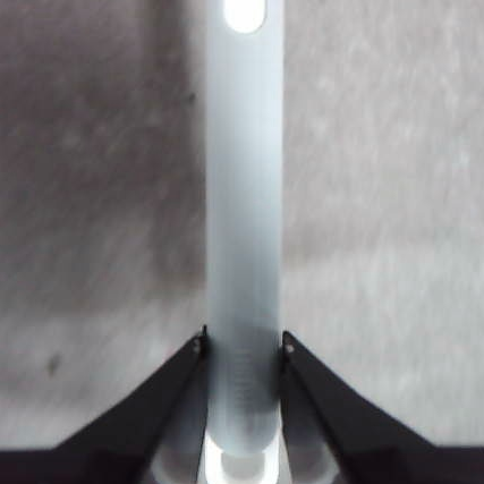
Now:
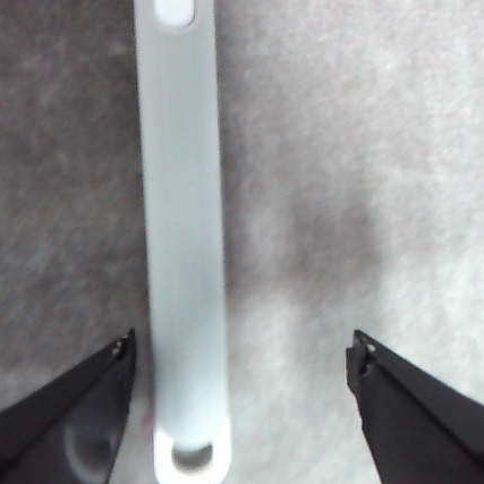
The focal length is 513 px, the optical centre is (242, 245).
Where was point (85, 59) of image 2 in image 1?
[132, 126]
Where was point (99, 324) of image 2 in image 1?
[141, 289]
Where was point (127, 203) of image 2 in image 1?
[157, 214]
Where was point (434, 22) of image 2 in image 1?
[350, 100]
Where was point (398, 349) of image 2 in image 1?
[334, 312]
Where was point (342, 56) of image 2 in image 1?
[291, 122]
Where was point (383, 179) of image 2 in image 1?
[320, 200]
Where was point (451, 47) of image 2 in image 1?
[362, 116]
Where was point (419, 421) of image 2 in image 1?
on the gripper
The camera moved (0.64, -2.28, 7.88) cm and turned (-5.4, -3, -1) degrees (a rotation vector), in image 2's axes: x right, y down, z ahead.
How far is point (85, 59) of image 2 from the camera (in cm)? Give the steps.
Same point in image 1: (132, 126)
Lens distortion: small
Without the rotation = (132, 126) rotated by (5.4, 3, 1) degrees = (160, 73)
Parallax in x = 160 - 85 = 75 px
Pixels from centre = 160 - 242 = -82 px
Depth = (focal length · move right - pixels from centre · move ahead) / parallax = (513 · 0.64 - (-82) · 7.88) / 75 = (328.32 - (-646.16)) / 75 = 974.48 / 75 = 13.0 cm
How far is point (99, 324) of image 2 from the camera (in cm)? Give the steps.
Same point in image 1: (141, 289)
Lens distortion: small
Without the rotation = (141, 289) rotated by (5.4, 3, 1) degrees = (169, 239)
Parallax in y = 239 - 324 = -85 px
Pixels from centre = 239 - 245 = -6 px
Depth = (focal length · move down - pixels from centre · move ahead) / parallax = (513 · (-2.28) - (-6) · 7.88) / (-85) = (-1169.64 - (-47.28)) / (-85) = -1122.36 / (-85) = 13.2 cm
